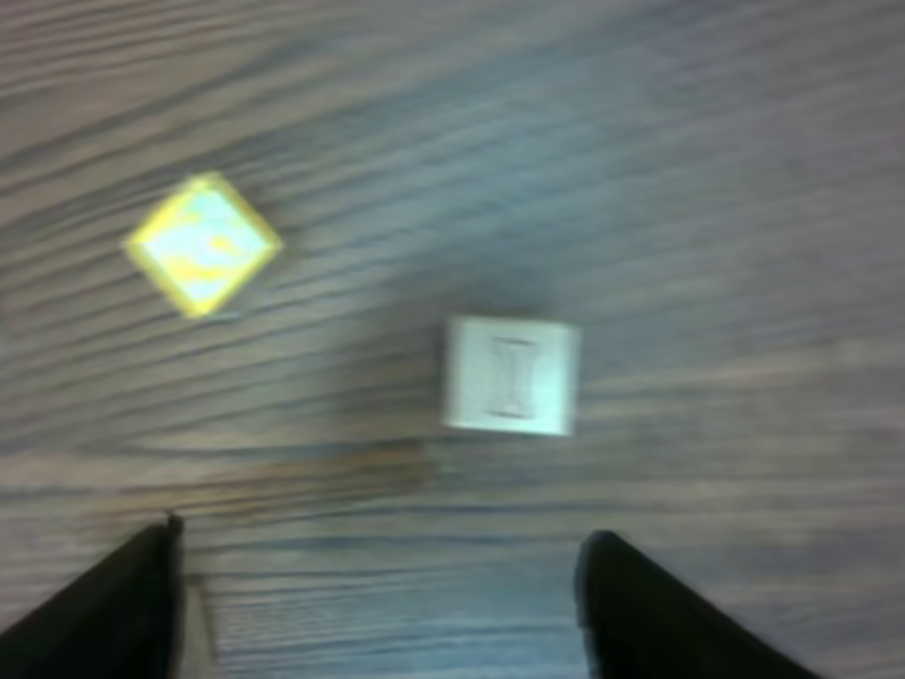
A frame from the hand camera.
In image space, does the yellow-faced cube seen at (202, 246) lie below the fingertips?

no

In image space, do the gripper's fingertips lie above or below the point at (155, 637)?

above

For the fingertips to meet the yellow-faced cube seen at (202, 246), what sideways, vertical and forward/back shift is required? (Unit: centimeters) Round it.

5 centimetres left, 2 centimetres up and 9 centimetres forward

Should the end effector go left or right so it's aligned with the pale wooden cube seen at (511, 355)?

right

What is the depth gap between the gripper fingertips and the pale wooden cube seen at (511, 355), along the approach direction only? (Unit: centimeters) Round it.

7 centimetres

